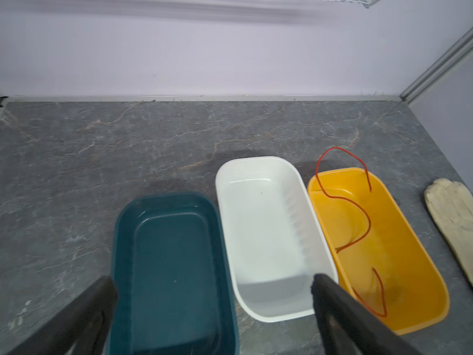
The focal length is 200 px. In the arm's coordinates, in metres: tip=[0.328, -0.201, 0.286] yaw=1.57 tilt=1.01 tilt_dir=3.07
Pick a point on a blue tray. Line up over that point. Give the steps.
Blue tray: pixel (175, 311)
Going straight down, the gripper lands at: (190, 299)
Offset right in the picture ≈ -0.022 m
Offset up in the picture ≈ -0.015 m
Picture right, in the arm's axes = (cos(yaw), sin(yaw)) = (cos(1.57), sin(1.57)) = (0.001, 1.000)
Picture up, in the arm's axes = (-sin(yaw), cos(yaw)) = (-1.000, 0.001)
Move = offset right × picture right + offset up × picture up = -0.022 × (0.001, 1.000) + (-0.015) × (-1.000, 0.001) = (0.015, -0.022) m
Goal = tip + move = (0.328, -0.201) + (0.015, -0.022) = (0.343, -0.223) m
Length of the move = √(0.015² + (-0.022)²) = 0.027 m
Lined up before moving (within 0.02 m)? 0.027 ≥ 0.02, so no
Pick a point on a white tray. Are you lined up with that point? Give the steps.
White tray: pixel (275, 242)
Going straight down, the gripper lands at: (190, 299)
Offset right in the picture ≈ 0.159 m
Offset up in the picture ≈ 0.087 m
Picture right, in the arm's axes = (cos(yaw), sin(yaw)) = (cos(1.57), sin(1.57)) = (0.001, 1.000)
Picture up, in the arm's axes = (-sin(yaw), cos(yaw)) = (-1.000, 0.001)
Move = offset right × picture right + offset up × picture up = 0.159 × (0.001, 1.000) + 0.087 × (-1.000, 0.001) = (-0.087, 0.159) m
Goal = tip + move = (0.328, -0.201) + (-0.087, 0.159) = (0.241, -0.042) m
Length of the move = √((-0.087)² + 0.159²) = 0.181 m
Lined up (within 0.02 m)? 0.181 ≥ 0.02, so no
